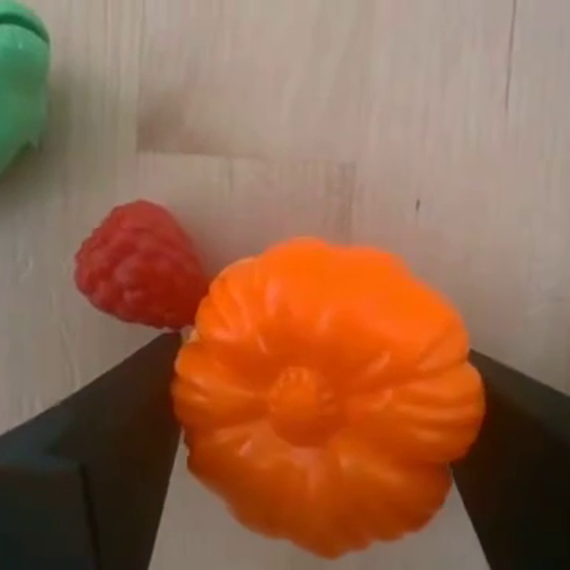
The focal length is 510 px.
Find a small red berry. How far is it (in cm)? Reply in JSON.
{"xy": [140, 263], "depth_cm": 9.7}
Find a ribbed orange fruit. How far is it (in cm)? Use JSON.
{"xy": [328, 414], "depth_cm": 7.8}
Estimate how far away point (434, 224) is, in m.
0.11
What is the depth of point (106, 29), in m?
0.12
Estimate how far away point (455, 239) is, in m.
0.11
